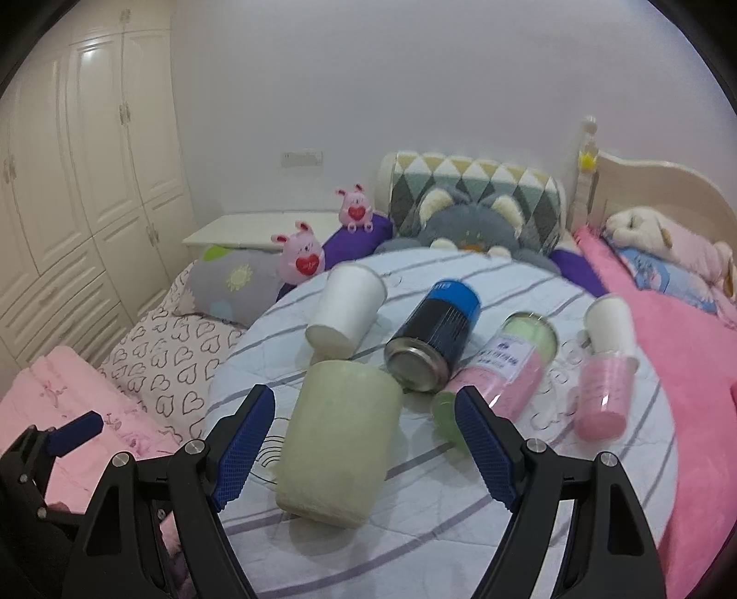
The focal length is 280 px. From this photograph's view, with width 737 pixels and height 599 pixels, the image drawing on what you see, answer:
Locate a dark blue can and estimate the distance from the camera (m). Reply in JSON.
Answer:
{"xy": [435, 339], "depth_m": 0.227}

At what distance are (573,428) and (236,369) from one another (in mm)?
347

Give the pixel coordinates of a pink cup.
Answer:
[604, 396]

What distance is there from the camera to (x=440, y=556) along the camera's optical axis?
13.7 centimetres

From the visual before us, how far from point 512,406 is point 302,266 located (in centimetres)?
53.7

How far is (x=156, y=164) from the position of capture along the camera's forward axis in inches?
47.55

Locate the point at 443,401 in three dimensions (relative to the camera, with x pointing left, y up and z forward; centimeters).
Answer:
(-5.9, -6.2, 19.8)

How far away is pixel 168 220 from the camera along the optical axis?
1.43 meters

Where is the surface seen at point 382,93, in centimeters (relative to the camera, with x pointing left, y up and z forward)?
(-7.8, 91.0, 89.8)

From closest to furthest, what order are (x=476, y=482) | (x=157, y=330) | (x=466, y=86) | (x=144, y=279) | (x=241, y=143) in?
(x=476, y=482) → (x=466, y=86) → (x=157, y=330) → (x=241, y=143) → (x=144, y=279)

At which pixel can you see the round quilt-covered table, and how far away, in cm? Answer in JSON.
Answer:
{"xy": [461, 530], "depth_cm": 15.1}

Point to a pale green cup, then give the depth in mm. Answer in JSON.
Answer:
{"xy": [339, 438], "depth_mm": 157}

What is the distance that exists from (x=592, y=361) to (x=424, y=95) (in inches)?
44.33

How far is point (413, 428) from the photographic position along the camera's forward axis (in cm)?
22.4

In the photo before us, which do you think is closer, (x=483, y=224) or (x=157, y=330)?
(x=483, y=224)

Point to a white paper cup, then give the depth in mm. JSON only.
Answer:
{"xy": [346, 314], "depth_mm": 270}

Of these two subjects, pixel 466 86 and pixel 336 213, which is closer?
pixel 466 86

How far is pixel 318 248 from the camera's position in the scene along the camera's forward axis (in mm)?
641

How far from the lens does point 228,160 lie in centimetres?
130.5

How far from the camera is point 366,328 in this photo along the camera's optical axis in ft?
0.95

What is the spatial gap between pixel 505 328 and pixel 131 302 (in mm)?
1848

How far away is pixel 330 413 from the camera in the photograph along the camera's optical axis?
0.548 ft
